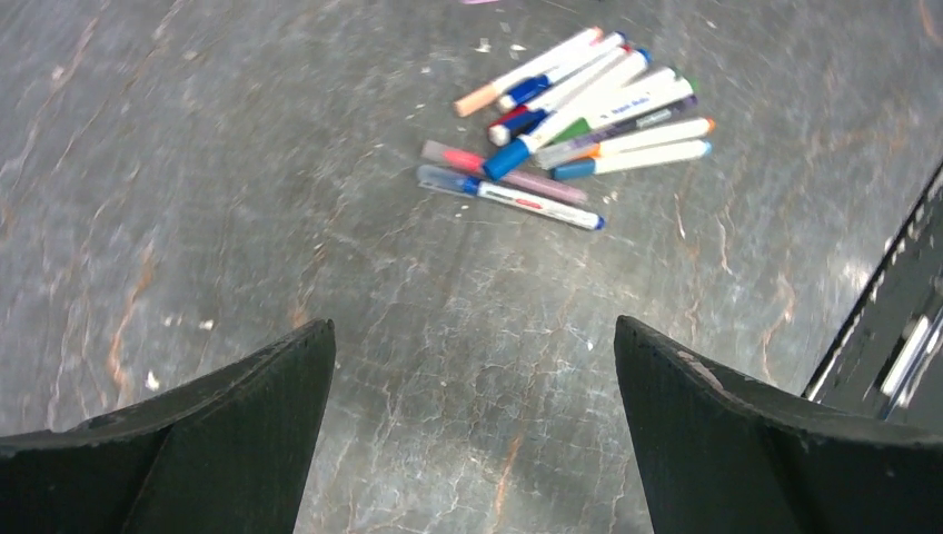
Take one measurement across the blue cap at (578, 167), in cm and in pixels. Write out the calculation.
Actual size ≈ 3.0 cm
Opposite edges: (552, 173), (593, 165)
Apparent size = √((593 − 552)² + (173 − 165)²) = 42 px
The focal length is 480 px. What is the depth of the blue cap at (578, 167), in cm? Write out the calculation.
Depth = focal length × actual size ÷ apparent size = 480 × 3.0 ÷ 42 = 34.3 cm
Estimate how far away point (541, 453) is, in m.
0.33
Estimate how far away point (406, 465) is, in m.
0.32
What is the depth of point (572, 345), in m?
0.34
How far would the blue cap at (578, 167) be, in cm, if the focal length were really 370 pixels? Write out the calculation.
Depth = focal length × actual size ÷ apparent size = 370 × 3.0 ÷ 42 = 26.4 cm
